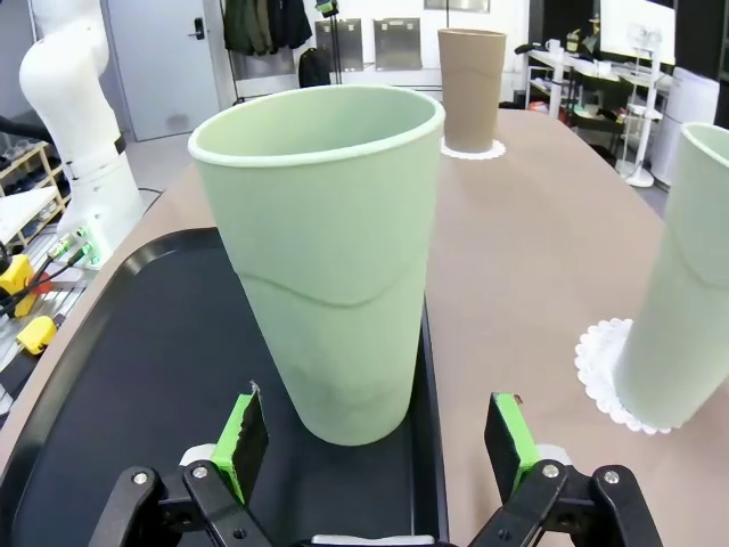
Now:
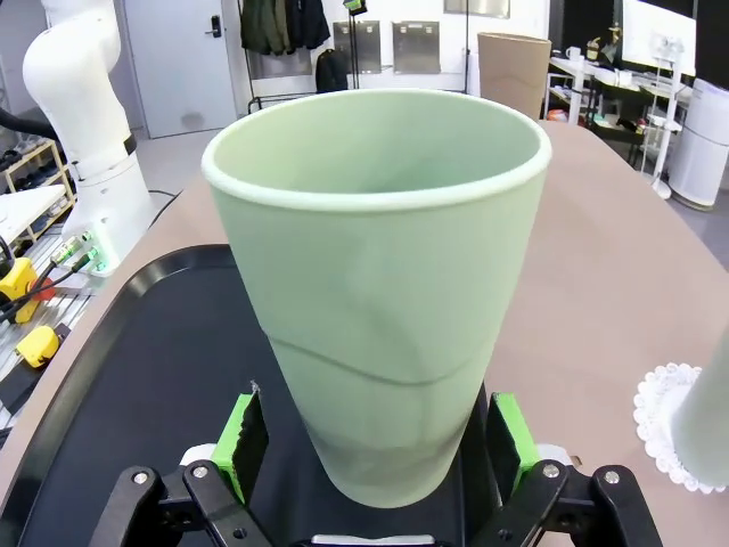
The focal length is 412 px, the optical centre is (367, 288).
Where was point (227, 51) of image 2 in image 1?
[210, 53]
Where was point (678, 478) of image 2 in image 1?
[619, 418]
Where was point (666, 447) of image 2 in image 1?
[608, 390]
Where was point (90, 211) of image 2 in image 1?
[84, 208]
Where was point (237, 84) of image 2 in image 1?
[221, 85]
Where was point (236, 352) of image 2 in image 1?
[219, 317]
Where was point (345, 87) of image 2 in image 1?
[325, 84]
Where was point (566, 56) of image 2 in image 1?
[546, 48]
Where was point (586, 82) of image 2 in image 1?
[565, 74]
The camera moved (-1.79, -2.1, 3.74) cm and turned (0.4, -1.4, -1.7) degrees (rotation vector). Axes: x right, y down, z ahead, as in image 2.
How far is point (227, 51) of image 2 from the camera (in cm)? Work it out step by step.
Same point in image 1: (210, 53)
Lens distortion: too large to triangulate
Depth: about 310.6 cm
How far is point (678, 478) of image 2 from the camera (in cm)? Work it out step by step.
Same point in image 1: (619, 418)
Lens distortion: too large to triangulate
Depth: about 16.1 cm
